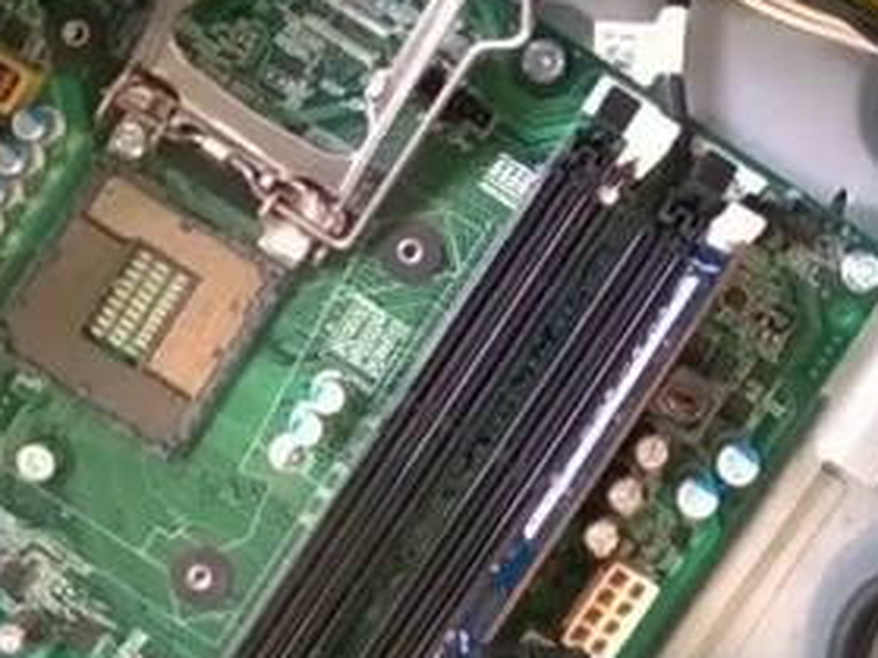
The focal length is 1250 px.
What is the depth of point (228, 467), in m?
0.24
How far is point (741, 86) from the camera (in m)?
0.24
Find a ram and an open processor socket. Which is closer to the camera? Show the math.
Ram: at (608, 429), depth ≈ 21.0 cm
Open processor socket: at (146, 291), depth ≈ 23.7 cm
Depths: 21.0 < 23.7
Answer: ram
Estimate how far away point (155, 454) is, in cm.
23.8
